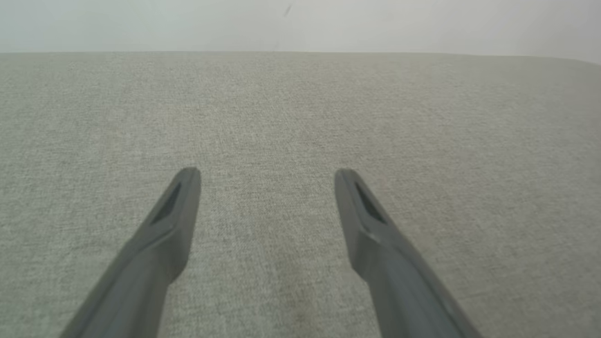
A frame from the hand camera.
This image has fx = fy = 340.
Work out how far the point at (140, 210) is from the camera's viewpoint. about 0.144 metres
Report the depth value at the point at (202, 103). about 0.225 metres
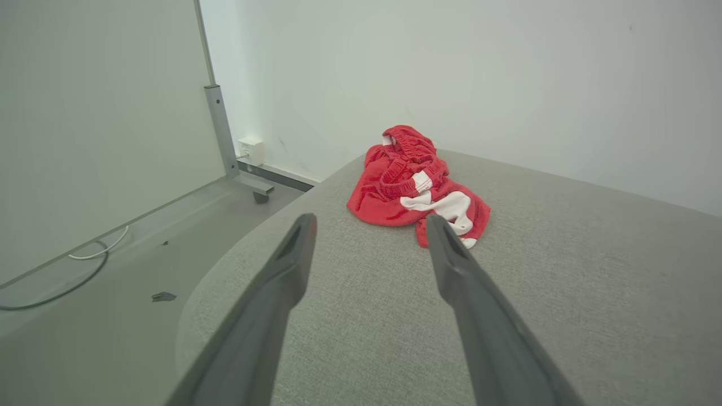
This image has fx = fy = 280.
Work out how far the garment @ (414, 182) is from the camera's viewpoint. about 0.314 metres
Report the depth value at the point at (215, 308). about 0.252 metres
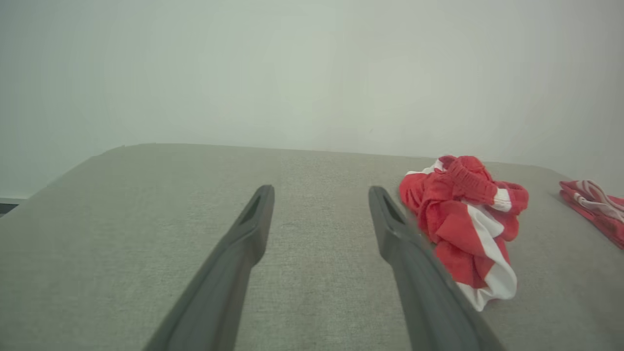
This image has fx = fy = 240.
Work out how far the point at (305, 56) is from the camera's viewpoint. about 0.565 metres
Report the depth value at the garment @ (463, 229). about 0.219 metres
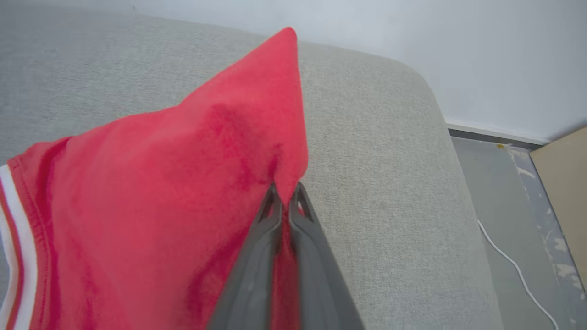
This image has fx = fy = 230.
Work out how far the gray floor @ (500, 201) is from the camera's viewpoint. about 0.676 metres
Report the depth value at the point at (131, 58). about 0.242 metres
